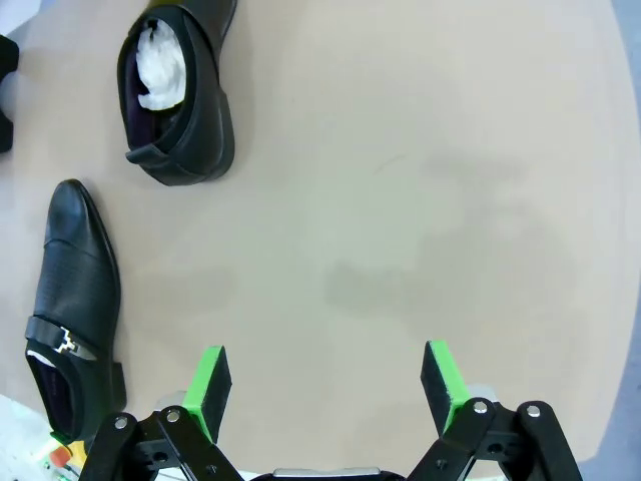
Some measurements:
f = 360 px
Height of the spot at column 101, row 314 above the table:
3 centimeters
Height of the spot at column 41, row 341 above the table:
9 centimeters
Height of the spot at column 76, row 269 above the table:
4 centimeters
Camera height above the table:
29 centimeters
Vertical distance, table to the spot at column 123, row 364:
0 centimeters
